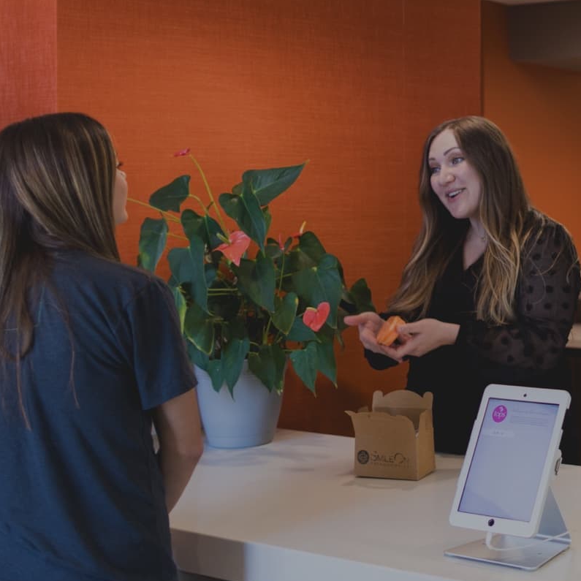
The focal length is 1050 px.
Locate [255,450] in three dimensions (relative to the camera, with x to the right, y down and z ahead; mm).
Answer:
(-83, 380, 2507)

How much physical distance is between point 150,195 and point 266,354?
52 centimetres

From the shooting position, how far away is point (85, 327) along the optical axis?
4.75ft

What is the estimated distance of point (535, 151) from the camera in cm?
676

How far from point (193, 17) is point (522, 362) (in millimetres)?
1222

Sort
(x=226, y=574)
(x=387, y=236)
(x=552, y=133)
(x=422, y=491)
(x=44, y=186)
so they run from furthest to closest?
(x=552, y=133) > (x=387, y=236) > (x=422, y=491) > (x=226, y=574) > (x=44, y=186)

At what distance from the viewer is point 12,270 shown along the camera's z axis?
148 centimetres

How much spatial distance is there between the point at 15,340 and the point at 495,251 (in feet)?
4.17

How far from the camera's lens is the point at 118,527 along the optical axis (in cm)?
147

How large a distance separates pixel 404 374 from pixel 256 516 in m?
1.66

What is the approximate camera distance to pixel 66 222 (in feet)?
4.86

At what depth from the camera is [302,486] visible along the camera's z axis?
2132mm

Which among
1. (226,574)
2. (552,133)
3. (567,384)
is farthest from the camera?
(552,133)

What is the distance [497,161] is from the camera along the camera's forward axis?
8.05 feet

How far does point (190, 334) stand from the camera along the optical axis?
242cm

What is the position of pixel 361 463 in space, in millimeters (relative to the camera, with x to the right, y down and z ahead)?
(147, 359, 2192)

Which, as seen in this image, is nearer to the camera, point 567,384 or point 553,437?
point 553,437

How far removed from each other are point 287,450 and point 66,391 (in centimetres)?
112

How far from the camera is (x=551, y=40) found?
6396mm

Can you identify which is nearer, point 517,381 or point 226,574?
point 226,574

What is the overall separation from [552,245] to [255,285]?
0.67 meters

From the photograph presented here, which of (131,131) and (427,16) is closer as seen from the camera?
(131,131)

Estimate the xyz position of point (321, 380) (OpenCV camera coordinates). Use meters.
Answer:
(0.09, 0.27, 3.16)
